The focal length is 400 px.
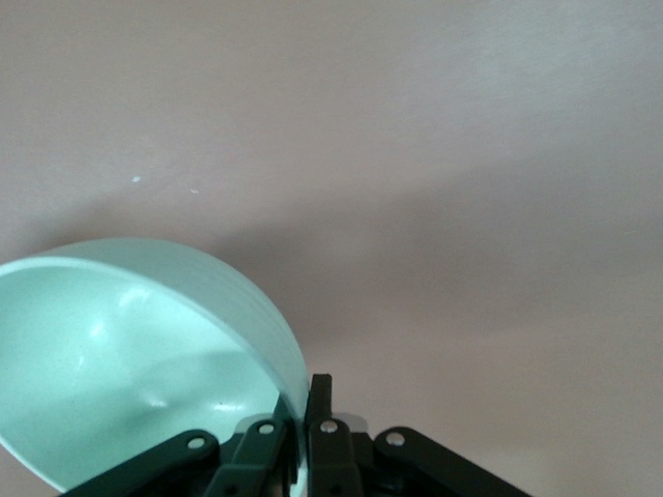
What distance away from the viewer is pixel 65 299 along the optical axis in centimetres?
15.8

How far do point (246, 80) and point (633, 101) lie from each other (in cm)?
28.5

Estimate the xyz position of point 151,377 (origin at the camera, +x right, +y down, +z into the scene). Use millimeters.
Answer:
(-86, 60, 189)

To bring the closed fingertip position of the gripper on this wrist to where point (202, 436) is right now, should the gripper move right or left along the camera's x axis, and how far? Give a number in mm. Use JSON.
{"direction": "left", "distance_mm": 26}

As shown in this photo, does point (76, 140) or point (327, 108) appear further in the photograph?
point (76, 140)

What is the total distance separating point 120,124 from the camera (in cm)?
35.1

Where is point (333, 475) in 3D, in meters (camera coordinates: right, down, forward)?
(0.000, 0.051, 0.089)

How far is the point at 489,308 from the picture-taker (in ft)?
1.089

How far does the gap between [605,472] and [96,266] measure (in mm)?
430

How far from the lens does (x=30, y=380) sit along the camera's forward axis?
0.158m

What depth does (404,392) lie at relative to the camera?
366mm

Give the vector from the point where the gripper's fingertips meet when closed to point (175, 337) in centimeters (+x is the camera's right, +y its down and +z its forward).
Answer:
(-6.3, -1.9, 2.3)

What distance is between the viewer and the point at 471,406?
356mm

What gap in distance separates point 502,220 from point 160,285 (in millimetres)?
273

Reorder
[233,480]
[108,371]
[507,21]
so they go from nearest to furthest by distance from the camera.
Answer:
[233,480]
[108,371]
[507,21]

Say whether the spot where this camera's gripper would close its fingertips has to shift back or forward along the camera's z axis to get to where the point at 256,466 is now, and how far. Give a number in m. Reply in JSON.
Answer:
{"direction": "back", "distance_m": 0.070}

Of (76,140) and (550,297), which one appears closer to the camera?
(550,297)

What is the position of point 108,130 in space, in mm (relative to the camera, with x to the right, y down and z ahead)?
(-201, -106, 355)

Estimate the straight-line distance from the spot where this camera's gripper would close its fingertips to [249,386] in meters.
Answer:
0.037

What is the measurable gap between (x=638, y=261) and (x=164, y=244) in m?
0.334

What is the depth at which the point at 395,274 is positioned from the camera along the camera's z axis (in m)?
0.340

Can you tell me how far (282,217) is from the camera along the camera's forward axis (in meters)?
0.346

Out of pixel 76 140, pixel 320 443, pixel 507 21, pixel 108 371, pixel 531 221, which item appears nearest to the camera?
pixel 320 443

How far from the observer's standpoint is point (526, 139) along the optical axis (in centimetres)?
29.5

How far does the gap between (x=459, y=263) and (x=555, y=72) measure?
15.4 cm

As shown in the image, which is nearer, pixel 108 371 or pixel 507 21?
pixel 108 371

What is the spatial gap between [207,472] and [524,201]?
0.286 m
